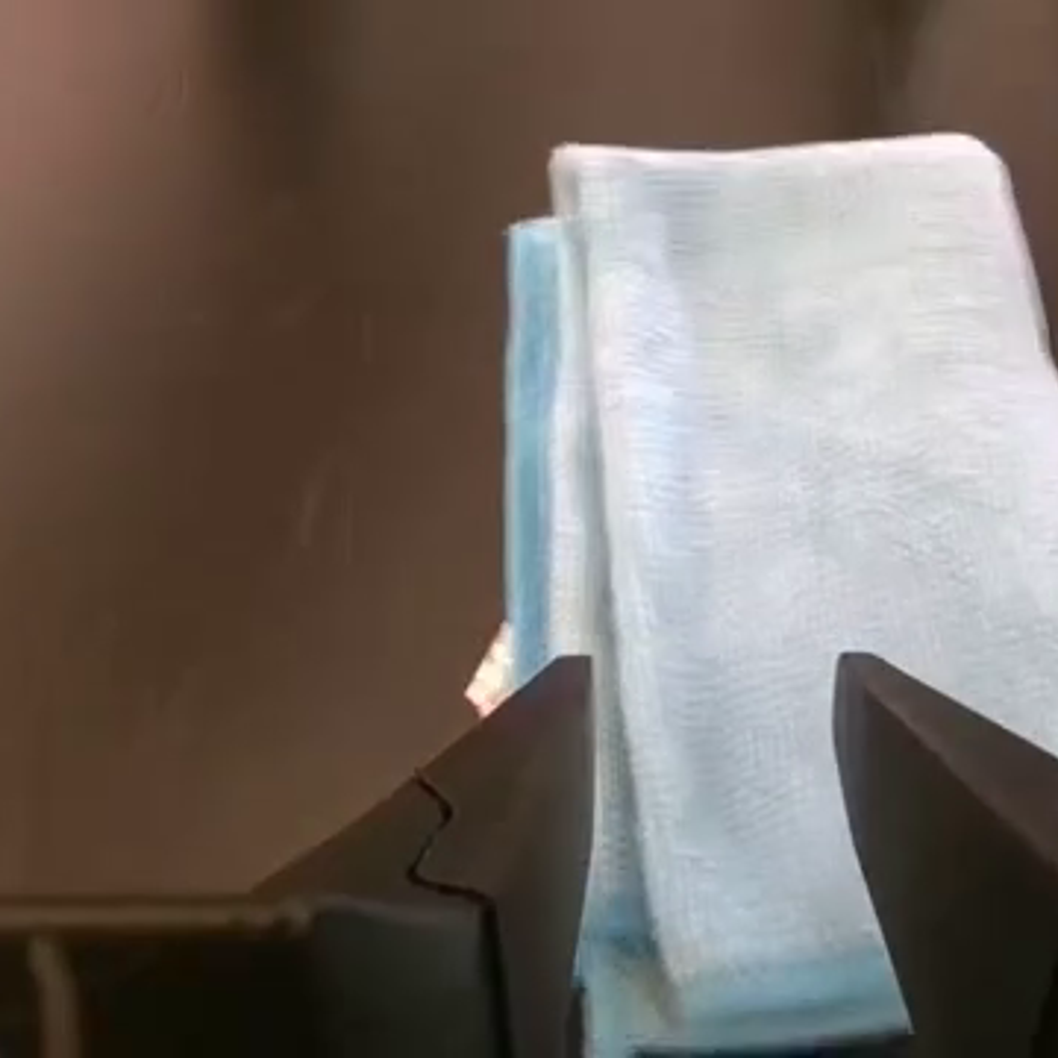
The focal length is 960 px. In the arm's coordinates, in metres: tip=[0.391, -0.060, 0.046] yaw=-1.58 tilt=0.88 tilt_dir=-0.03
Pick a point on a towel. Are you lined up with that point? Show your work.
Towel: pixel (812, 489)
Spot straight below the gripper: (701, 775)
Gap right in the image ≈ 0.020 m
Gap up in the image ≈ 0.046 m
Image right, in the arm's axes = (cos(yaw), sin(yaw)) = (cos(-1.58), sin(-1.58)) = (-0.009, -1.000)
Image up, in the arm's axes = (-sin(yaw), cos(yaw)) = (1.000, -0.009)
Move = gap right × image right + gap up × image up = 0.020 × (-0.009, -1.000) + 0.046 × (1.000, -0.009) = (0.046, -0.020) m
Target = tip + move = (0.391, -0.060) + (0.046, -0.020) = (0.437, -0.080) m
Length of the move = √(0.046² + (-0.020)²) = 0.050 m
Lined up (within 0.02 m)? 0.050 ≥ 0.02, so no
